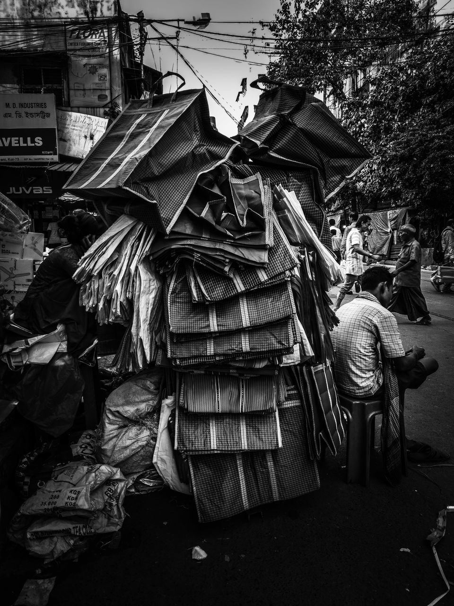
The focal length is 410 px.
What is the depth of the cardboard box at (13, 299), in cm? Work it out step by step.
Edge pixels: (3, 297), (24, 296)
Actual size ≈ 18.1 cm
Size in pixels = √((24 - 3)² + (297 - 296)²) = 21 px
Distance = focal length · actual size / size in pixels = 410 · 18.1 / 21 = 353.4 cm
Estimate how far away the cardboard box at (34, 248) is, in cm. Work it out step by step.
Edge pixels: (34, 232), (34, 260)
Actual size ≈ 25.8 cm
Size in pixels = 260 - 232 = 28 px
Distance = focal length · actual size / size in pixels = 410 · 25.8 / 28 = 377.8 cm
